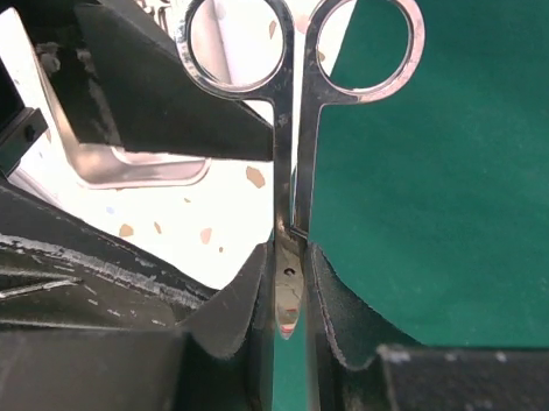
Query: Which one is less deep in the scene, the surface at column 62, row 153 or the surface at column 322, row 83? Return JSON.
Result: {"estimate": "surface at column 322, row 83"}
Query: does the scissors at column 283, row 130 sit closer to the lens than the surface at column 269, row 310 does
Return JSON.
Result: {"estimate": false}
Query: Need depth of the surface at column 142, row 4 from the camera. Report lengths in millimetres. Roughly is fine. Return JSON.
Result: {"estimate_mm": 324}
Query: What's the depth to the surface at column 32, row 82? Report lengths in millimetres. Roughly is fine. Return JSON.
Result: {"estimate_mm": 435}
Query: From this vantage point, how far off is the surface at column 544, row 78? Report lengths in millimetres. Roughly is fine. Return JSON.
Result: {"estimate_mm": 219}
